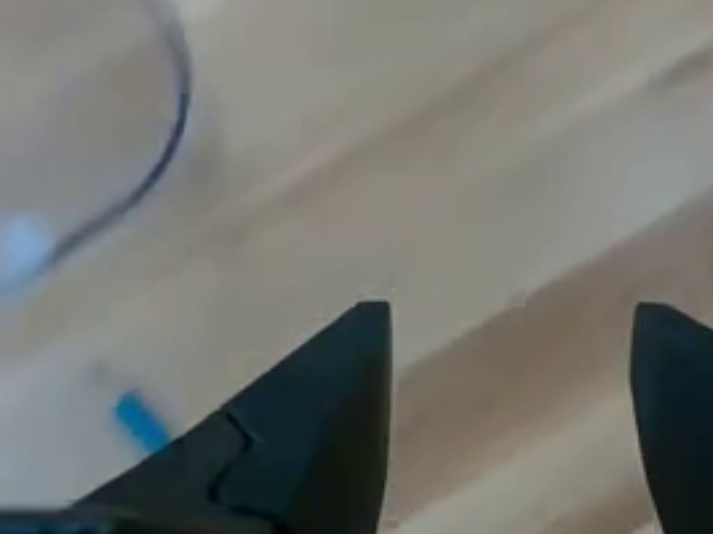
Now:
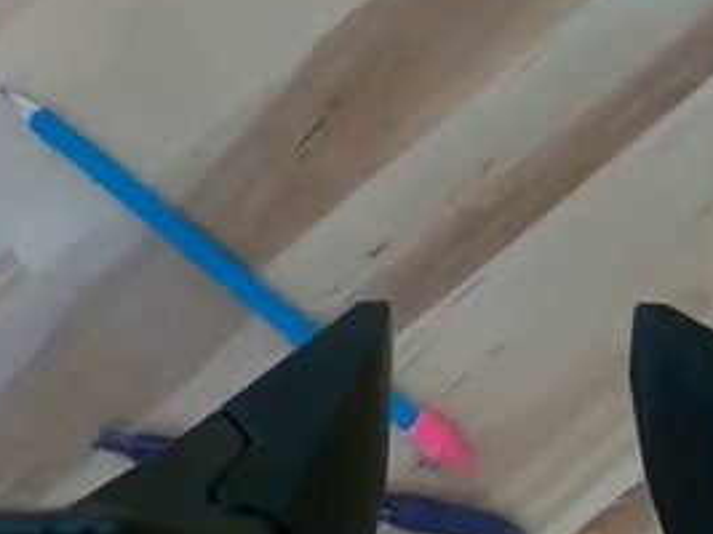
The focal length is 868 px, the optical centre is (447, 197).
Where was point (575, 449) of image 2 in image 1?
out of view
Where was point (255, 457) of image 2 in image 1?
on the gripper
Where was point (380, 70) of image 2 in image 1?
[455, 404]
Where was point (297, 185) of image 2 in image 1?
hidden
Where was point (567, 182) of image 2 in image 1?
out of view
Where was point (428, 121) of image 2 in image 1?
[491, 459]
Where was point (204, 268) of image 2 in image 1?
out of view
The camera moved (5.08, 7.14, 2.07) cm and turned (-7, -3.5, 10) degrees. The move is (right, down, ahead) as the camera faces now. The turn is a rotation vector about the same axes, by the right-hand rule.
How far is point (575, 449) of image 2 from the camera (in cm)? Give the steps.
Match in image 1: out of view, so can't triangulate
Depth by eye ≈ 28.7 cm
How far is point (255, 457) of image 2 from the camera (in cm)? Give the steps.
Match in image 1: it moves with the camera, so can't triangulate
Depth by eye ≈ 6.6 cm
